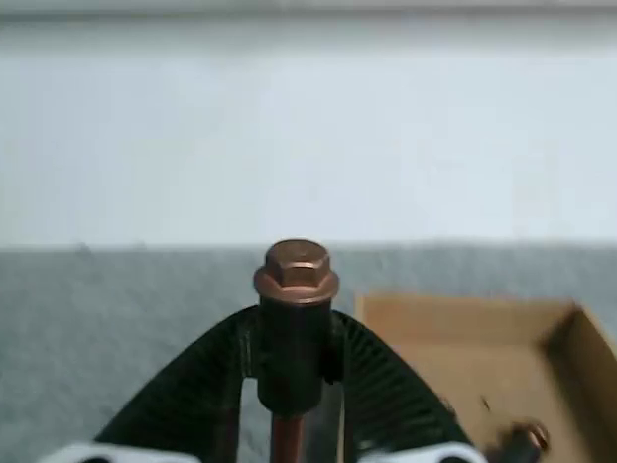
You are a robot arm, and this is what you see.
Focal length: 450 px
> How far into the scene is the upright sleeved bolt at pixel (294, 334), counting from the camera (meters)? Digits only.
0.105
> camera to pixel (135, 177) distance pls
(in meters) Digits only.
0.455
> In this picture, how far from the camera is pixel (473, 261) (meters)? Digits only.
0.451
